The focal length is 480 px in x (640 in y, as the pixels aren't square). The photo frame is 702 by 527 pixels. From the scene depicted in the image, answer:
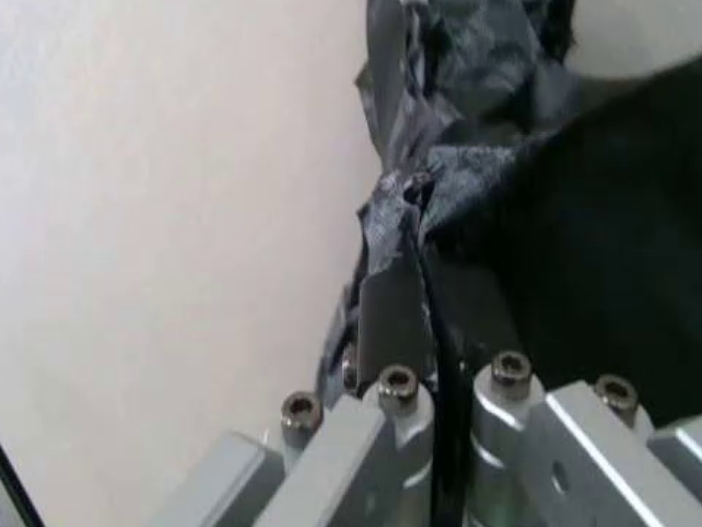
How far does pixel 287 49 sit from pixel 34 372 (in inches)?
15.98

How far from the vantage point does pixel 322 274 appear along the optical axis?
259 millimetres

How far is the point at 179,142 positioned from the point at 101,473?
0.31 m

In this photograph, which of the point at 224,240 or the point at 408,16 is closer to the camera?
the point at 408,16

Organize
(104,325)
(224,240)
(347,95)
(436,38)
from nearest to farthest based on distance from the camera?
(436,38), (347,95), (224,240), (104,325)

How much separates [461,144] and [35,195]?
378 millimetres

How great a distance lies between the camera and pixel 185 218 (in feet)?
1.00

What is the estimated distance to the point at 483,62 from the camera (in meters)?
0.14

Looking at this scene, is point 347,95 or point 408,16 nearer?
point 408,16

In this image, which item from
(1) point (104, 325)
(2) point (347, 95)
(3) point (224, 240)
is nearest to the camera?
(2) point (347, 95)

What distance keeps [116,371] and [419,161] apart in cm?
34.7

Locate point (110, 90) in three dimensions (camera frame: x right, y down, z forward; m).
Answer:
(-0.153, -0.083, 0.306)

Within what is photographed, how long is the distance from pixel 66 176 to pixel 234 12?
19.7 cm

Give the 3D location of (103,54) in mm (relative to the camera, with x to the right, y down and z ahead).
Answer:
(-155, -98, 299)

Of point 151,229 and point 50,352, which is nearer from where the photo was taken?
point 151,229

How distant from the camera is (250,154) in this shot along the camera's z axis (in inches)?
10.31

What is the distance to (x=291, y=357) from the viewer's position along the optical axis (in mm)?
289

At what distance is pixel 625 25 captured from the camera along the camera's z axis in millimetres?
161

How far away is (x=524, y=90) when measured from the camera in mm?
134

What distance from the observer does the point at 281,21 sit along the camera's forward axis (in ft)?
0.75

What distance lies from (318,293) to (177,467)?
0.690 ft

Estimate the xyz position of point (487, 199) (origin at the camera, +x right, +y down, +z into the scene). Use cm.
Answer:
(3.7, -1.3, 12.8)

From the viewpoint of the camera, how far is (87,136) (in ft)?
1.09
